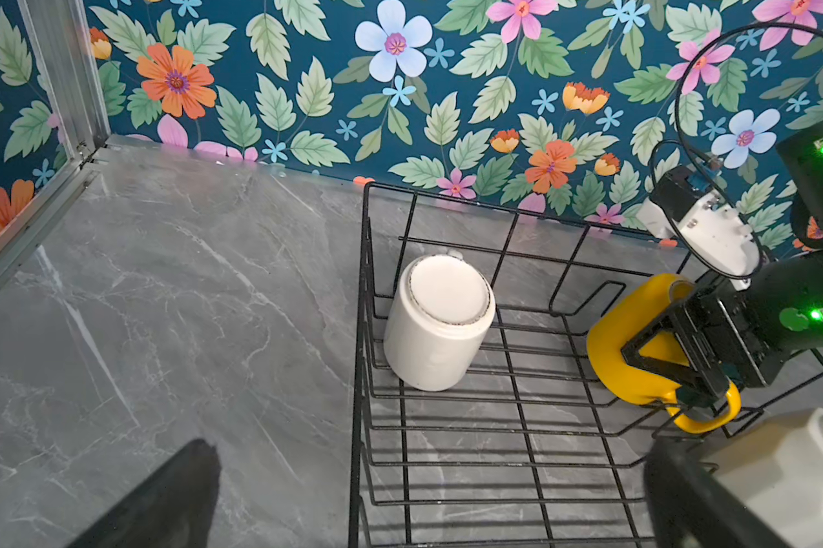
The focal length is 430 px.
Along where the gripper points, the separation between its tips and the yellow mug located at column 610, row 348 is 0.227 m.
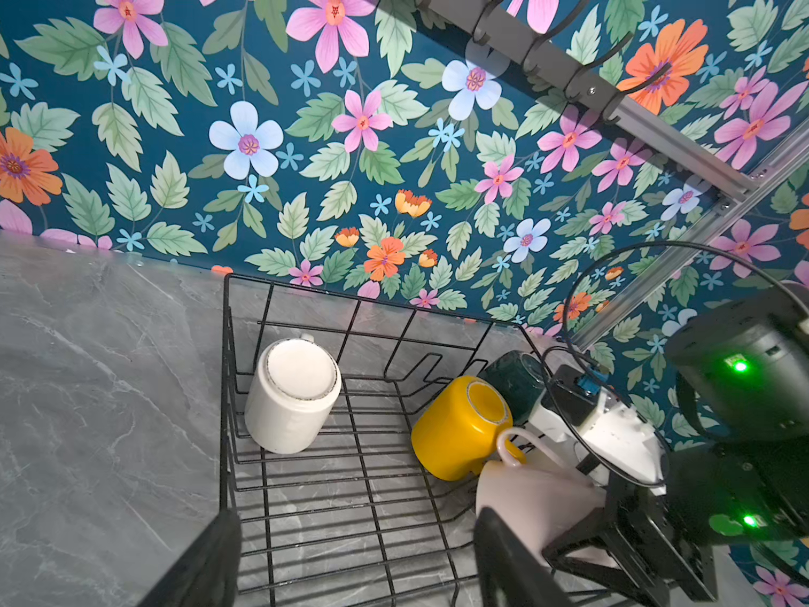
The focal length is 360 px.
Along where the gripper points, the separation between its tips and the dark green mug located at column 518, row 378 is 0.301 m.
